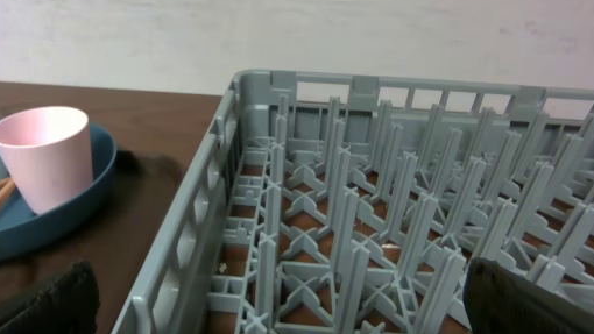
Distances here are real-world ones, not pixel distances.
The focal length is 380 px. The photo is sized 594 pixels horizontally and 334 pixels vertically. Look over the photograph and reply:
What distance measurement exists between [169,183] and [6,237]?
0.157 m

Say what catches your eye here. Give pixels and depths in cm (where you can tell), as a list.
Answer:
- pink cup (41,155): 28.1 cm
- plate (32,219)

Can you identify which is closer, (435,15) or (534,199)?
(534,199)

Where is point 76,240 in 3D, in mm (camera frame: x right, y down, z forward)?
(-193, 64, 319)

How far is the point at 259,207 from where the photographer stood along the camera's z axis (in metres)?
0.354

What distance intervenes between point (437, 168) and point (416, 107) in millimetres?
116

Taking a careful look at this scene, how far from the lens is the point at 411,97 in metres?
0.429

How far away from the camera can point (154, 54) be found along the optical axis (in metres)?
0.563

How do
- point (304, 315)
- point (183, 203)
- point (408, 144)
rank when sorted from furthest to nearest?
point (408, 144), point (304, 315), point (183, 203)

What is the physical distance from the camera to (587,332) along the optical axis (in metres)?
0.065

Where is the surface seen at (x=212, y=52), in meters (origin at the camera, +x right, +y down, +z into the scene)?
(-0.128, -0.173, 0.559)

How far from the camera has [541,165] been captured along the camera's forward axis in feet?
1.012

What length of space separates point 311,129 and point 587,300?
0.925 feet

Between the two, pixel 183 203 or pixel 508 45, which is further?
pixel 508 45

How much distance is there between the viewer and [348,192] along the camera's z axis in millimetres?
251

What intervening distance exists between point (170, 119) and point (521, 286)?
50.3cm

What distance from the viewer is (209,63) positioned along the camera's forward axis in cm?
56.8

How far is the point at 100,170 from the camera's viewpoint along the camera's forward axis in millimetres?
356
